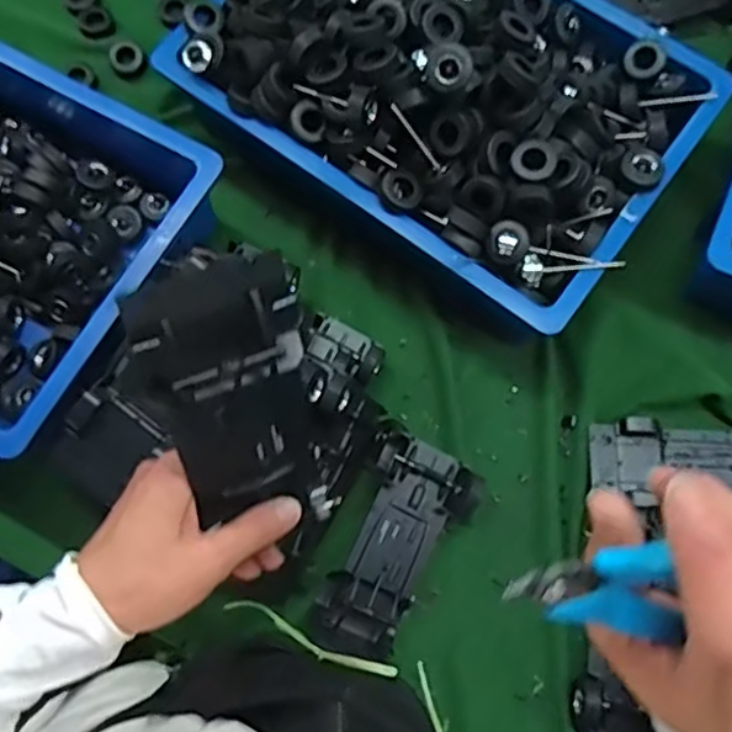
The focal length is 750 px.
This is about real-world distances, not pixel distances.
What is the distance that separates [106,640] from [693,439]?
54.1 cm

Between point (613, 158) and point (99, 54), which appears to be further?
point (99, 54)

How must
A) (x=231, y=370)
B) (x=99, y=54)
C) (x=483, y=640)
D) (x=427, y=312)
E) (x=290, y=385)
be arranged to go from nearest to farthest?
(x=231, y=370)
(x=290, y=385)
(x=483, y=640)
(x=427, y=312)
(x=99, y=54)

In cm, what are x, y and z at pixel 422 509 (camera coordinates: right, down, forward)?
(5.0, 12.7, 66.1)

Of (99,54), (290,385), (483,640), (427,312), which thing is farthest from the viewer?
(99,54)

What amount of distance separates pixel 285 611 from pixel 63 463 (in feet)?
0.772

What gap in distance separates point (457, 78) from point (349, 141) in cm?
10.7

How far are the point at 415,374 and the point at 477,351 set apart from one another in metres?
0.067

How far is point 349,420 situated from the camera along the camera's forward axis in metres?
0.649

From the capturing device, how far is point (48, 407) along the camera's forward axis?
616 millimetres

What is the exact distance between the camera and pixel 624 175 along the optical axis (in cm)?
65.9

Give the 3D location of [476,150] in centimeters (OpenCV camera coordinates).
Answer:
(9.4, -18.4, 64.0)

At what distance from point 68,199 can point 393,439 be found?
15.94 inches

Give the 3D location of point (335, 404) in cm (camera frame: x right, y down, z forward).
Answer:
(-2.5, 3.2, 61.9)

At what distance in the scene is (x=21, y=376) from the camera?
2.349 ft

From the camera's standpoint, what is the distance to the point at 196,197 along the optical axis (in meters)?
0.665

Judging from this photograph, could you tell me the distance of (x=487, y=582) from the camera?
26.40 inches

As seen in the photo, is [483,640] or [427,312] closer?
[483,640]

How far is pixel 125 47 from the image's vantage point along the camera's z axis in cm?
83.5

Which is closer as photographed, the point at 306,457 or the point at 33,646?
the point at 33,646

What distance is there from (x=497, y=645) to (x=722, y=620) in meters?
0.491

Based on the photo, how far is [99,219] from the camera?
2.462 ft

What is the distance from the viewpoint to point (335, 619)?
62.4 centimetres
